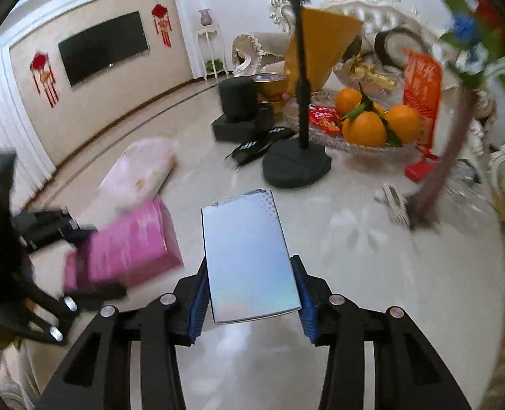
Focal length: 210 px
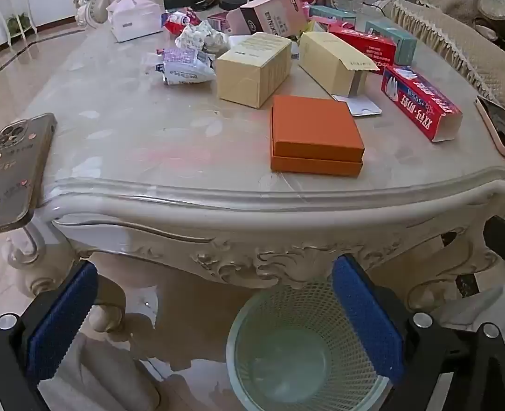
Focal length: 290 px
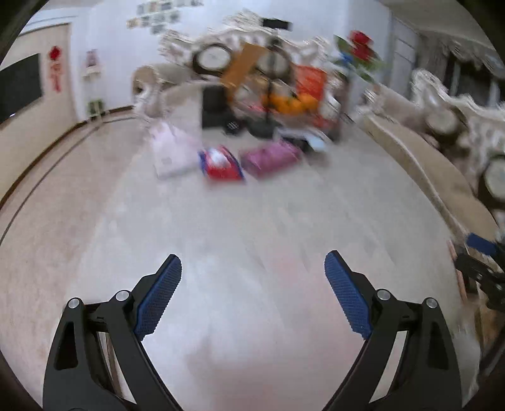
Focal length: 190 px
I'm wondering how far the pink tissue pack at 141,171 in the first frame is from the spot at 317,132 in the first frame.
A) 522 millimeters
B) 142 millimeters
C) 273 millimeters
C)
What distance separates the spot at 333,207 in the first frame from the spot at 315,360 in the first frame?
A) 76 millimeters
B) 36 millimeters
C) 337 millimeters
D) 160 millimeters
D)
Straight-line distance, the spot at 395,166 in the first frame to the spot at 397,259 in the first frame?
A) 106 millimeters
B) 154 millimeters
B)
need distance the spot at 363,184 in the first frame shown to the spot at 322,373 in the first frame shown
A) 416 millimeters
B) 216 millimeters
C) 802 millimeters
B)
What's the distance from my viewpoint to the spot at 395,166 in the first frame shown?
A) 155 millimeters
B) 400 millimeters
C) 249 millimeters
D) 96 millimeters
C)
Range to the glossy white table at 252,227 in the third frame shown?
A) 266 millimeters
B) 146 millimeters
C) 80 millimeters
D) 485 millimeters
A)
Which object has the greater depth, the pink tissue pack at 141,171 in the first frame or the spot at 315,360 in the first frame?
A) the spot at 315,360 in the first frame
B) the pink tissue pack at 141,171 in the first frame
B)
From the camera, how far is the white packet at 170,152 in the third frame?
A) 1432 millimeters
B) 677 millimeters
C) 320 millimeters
C)
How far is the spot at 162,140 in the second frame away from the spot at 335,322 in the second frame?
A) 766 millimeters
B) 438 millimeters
B)
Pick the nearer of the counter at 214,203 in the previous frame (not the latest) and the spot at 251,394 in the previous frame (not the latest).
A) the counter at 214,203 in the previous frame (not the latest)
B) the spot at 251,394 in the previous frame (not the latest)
A)
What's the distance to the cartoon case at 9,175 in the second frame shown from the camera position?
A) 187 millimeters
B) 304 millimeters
A)
